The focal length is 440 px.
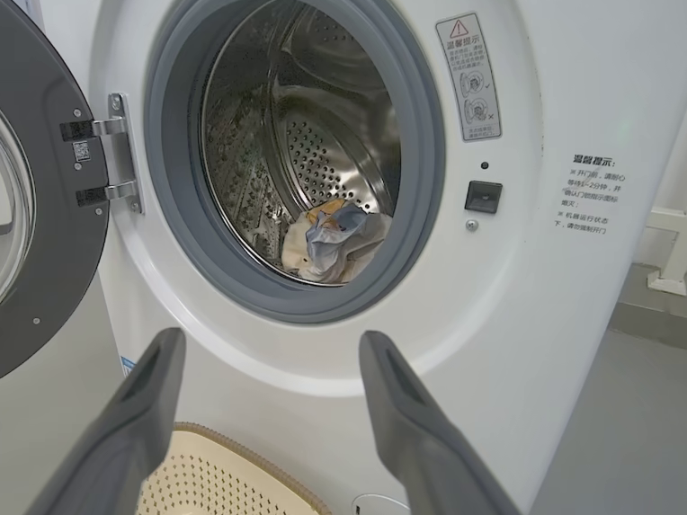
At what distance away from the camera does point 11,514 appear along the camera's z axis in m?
0.499

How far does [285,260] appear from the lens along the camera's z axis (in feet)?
1.934

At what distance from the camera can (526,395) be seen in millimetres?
356

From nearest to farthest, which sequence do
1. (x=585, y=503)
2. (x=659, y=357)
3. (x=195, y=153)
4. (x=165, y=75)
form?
1. (x=165, y=75)
2. (x=195, y=153)
3. (x=585, y=503)
4. (x=659, y=357)

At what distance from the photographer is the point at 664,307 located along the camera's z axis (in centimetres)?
98.8

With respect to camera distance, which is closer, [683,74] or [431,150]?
[683,74]

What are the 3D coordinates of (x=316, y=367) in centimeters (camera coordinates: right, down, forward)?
(-2.8, 11.8, 47.3)

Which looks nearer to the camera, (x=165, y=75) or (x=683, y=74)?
(x=683, y=74)

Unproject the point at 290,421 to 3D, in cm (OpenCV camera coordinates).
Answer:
(-5.9, 18.9, 49.6)

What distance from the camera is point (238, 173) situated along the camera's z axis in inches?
26.64

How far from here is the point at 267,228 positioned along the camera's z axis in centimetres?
64.6

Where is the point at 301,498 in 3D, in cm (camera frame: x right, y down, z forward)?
(-4.2, 25.2, 44.9)

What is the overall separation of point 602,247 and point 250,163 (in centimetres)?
52.0

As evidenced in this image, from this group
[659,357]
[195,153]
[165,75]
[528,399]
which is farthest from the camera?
[659,357]

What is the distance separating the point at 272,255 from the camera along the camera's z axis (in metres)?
0.613

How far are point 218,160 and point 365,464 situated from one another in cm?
41.1

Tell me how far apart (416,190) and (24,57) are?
0.371 metres

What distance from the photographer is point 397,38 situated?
313 mm

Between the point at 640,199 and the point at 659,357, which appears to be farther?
the point at 659,357

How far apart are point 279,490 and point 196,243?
292 millimetres

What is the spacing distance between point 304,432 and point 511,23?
16.55 inches

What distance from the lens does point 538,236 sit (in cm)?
31.3

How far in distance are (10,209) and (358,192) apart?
48.9 cm
